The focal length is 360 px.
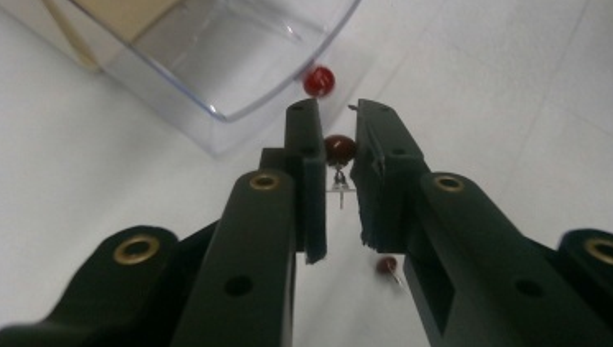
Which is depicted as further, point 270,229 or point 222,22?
point 222,22

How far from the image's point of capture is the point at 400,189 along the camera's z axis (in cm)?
8.6

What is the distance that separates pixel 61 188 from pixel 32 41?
0.099m

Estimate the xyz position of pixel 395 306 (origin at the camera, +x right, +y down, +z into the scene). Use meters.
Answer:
(0.042, 0.063, 0.170)

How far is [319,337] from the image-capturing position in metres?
0.162

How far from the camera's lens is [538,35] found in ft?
0.825

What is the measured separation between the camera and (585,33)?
25.7 centimetres

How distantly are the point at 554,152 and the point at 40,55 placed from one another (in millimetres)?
314

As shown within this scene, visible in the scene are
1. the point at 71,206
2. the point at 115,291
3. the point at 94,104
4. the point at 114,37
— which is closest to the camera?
the point at 115,291

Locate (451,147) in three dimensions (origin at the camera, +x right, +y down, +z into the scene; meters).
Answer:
(0.085, -0.016, 0.208)

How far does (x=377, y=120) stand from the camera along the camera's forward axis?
0.332 ft

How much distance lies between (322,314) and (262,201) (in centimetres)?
11.1

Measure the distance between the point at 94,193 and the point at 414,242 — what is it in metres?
0.165

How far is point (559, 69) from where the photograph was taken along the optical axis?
0.241 meters

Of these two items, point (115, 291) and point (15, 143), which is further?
point (15, 143)

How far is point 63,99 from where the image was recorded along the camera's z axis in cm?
19.8

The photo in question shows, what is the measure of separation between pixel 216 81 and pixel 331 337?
0.152m

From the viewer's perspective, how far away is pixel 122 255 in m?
0.063

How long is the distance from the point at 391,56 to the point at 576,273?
0.630ft

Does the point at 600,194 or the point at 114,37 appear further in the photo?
the point at 600,194

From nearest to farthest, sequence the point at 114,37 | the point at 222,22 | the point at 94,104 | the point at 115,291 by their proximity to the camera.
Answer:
the point at 115,291 < the point at 114,37 < the point at 94,104 < the point at 222,22

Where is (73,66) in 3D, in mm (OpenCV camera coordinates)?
(-137, -63, 207)

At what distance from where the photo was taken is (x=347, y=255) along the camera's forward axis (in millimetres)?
177
